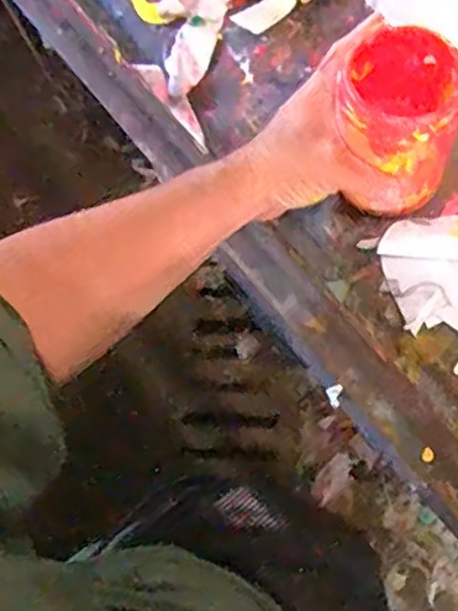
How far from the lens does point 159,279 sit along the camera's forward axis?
0.493 m

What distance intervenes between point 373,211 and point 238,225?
0.409ft

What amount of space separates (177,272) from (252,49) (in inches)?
11.71

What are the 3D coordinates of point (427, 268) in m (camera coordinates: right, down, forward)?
(0.169, -0.032, 0.568)

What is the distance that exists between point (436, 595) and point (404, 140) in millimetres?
1170

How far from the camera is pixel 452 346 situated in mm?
556

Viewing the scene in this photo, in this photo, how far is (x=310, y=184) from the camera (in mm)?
525

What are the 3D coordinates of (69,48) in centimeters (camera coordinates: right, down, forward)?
(-15.3, -25.4, 70.8)

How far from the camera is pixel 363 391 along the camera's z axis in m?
0.559

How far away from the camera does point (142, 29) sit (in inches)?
28.72

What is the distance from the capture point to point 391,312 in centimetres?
57.1

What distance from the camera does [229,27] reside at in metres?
0.695

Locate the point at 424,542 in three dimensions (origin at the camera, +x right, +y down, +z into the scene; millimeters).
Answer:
(403, 487, 1391)

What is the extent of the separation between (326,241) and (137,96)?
24.0cm

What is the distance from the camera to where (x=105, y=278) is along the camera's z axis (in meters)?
0.462

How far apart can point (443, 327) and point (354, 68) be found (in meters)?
0.221

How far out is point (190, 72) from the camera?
67.9 cm
